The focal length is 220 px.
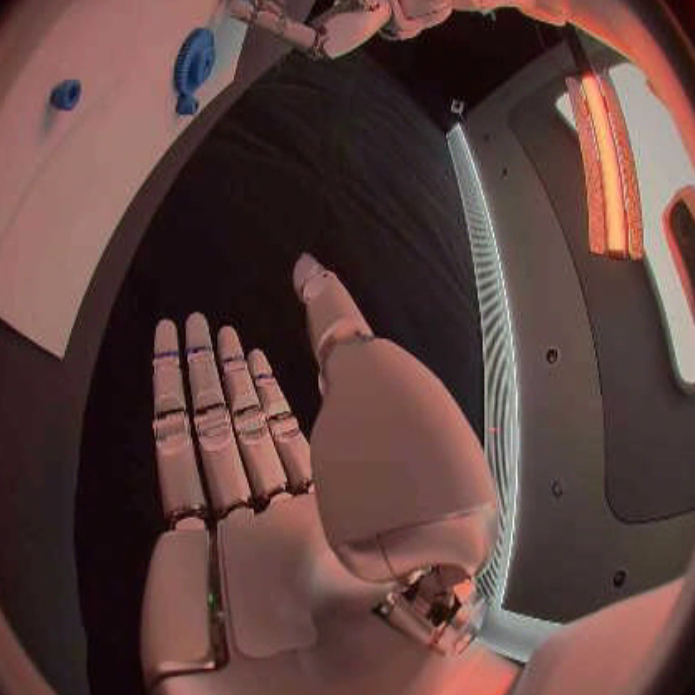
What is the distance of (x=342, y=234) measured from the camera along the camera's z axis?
35.96 inches

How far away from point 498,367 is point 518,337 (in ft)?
0.744

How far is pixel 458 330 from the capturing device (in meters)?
1.330

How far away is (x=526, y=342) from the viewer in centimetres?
126.7

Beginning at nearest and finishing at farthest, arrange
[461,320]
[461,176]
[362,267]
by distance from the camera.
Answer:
1. [362,267]
2. [461,320]
3. [461,176]

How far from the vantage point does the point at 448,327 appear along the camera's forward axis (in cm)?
126.4

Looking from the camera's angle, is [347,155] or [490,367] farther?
[490,367]

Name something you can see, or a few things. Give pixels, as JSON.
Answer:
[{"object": "gear", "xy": [191, 63]}]

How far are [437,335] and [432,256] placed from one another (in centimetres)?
41.6

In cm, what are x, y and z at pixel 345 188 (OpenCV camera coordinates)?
(0.0, -61.7, 97.5)

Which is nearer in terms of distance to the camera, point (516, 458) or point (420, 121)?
point (516, 458)

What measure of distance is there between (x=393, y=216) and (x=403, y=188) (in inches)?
10.80

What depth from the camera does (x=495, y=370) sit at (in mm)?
1399

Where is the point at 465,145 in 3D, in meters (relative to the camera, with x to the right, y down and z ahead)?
(1.268, -1.719, 1.828)

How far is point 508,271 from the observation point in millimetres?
1437

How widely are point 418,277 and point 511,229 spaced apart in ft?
3.488

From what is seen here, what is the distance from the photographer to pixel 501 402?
1317 mm

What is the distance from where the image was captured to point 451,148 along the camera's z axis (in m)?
1.959
